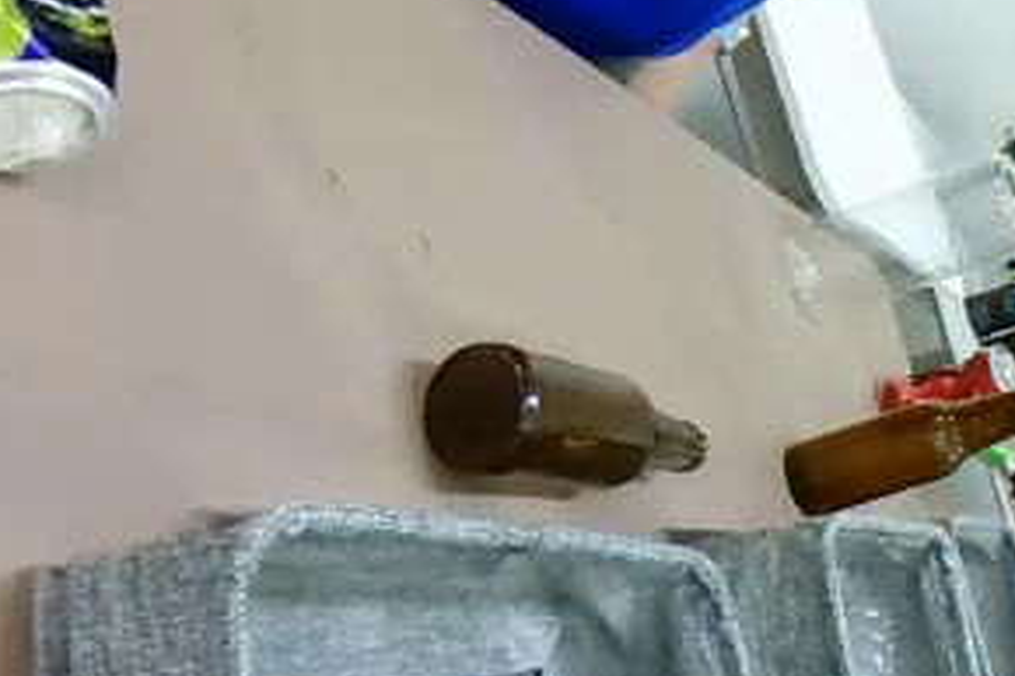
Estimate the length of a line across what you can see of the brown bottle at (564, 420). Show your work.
Real size ≈ 4.7 cm
Endpoints: (560, 474), (570, 363)
Size in pixels = √((570 - 560)² + (474 - 363)²) = 111 px
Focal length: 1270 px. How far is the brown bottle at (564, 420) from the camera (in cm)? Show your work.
Depth = focal length × real size / size in pixels = 1270 × 4.7 / 111 = 53.8 cm
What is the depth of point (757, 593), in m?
0.57
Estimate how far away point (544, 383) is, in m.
0.50
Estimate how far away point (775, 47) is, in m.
1.26
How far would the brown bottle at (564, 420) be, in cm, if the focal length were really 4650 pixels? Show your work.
Depth = focal length × real size / size in pixels = 4650 × 4.7 / 111 = 196.9 cm
